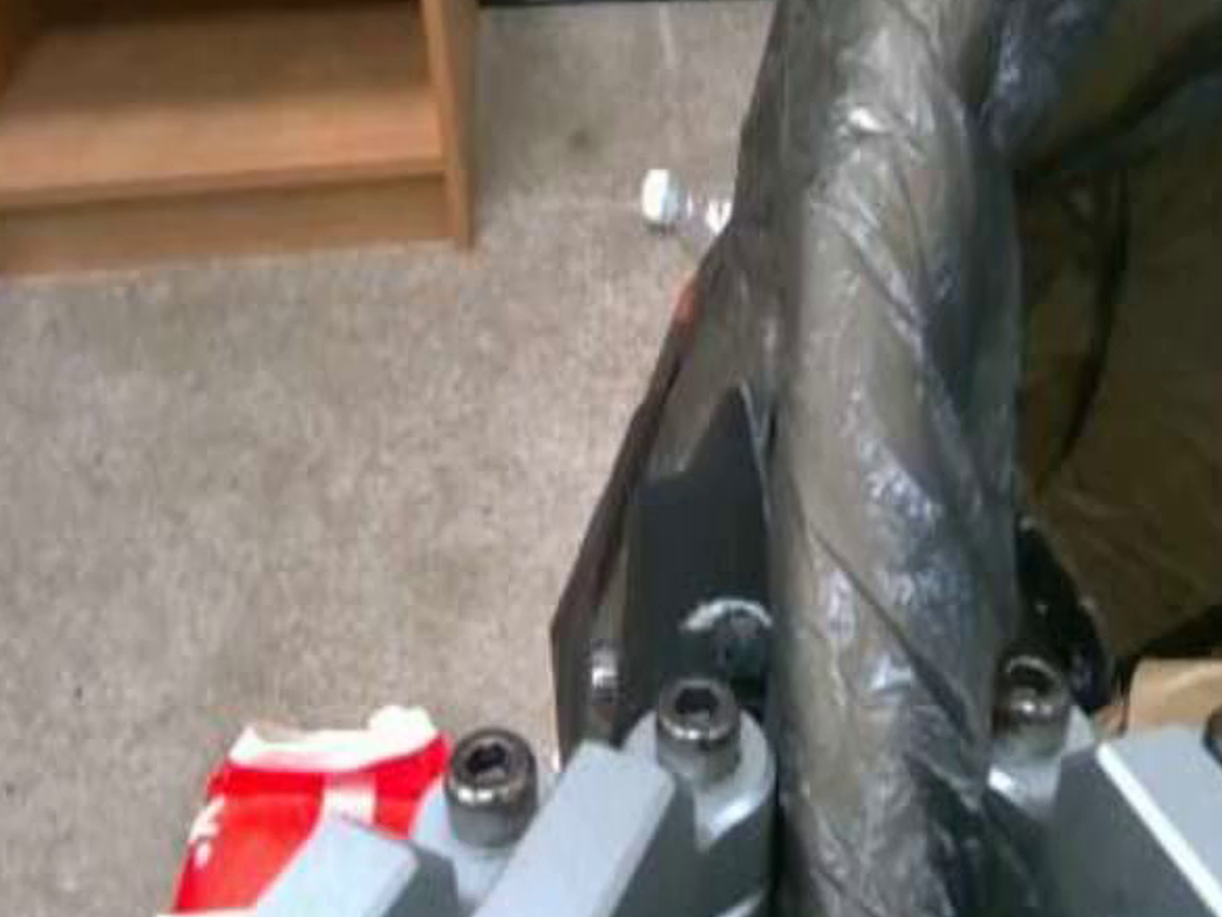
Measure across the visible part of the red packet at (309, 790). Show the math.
Real span ≈ 13.3 cm
Edge pixels: (181, 868), (430, 719)
Span in pixels = √((430 - 181)² + (868 - 719)²) = 290 px
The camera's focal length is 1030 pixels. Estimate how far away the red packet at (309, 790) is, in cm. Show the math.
Depth = focal length × real span / span in pixels = 1030 × 13.3 / 290 = 47.2 cm
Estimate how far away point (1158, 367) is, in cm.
25.6
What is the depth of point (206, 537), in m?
0.64
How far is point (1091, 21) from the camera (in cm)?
14.9
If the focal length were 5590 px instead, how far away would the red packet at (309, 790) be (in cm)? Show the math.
Depth = focal length × real span / span in pixels = 5590 × 13.3 / 290 = 256.4 cm
